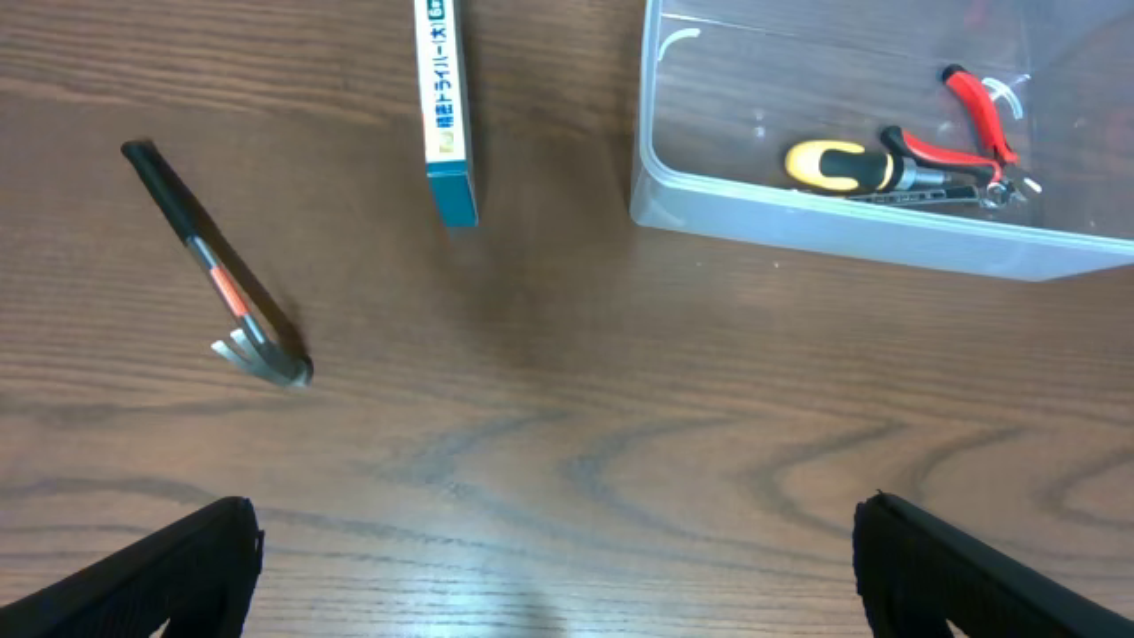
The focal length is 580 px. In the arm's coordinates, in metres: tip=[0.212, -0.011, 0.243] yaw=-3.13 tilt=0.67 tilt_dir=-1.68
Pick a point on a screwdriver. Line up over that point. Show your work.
Screwdriver: pixel (833, 165)
Going straight down, the gripper lands at: (528, 462)
Offset right in the image ≈ 0.186 m
Offset up in the image ≈ 0.183 m
Image right, in the arm's axes = (cos(yaw), sin(yaw)) = (cos(-3.13), sin(-3.13)) = (-1.000, -0.012)
Image up, in the arm's axes = (-sin(yaw), cos(yaw)) = (0.012, -1.000)
Move = offset right × image right + offset up × image up = 0.186 × (-1.000, -0.012) + 0.183 × (0.012, -1.000) = (-0.184, -0.185) m
Target = tip + move = (0.212, -0.011) + (-0.184, -0.185) = (0.028, -0.196) m
Length of the move = √((-0.184)² + (-0.185)²) = 0.261 m
Lined up already (within 0.02 m)? 0.261 ≥ 0.02, so no
